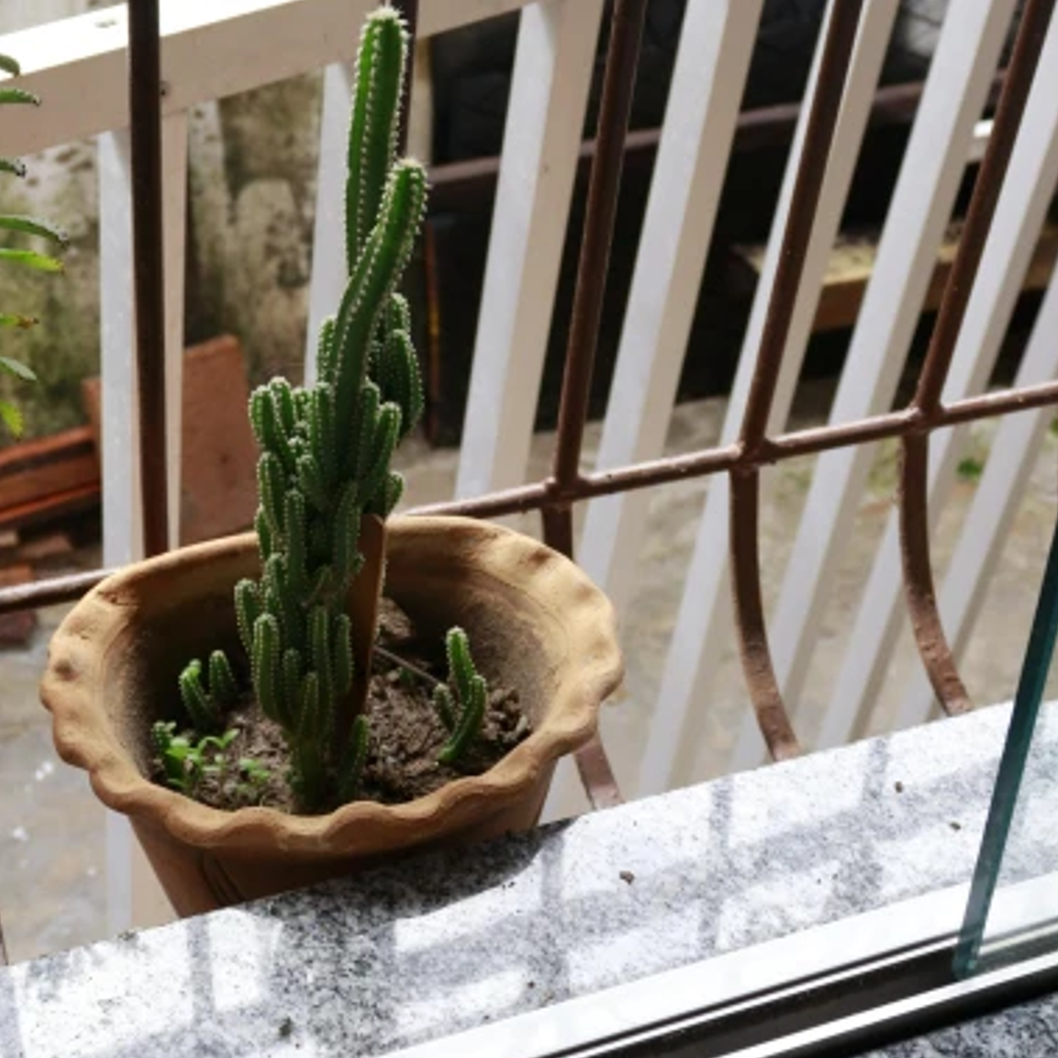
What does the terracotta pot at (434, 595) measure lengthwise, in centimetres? Roughly 21.3 centimetres
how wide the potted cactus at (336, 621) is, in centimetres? Roughly 18.7 centimetres
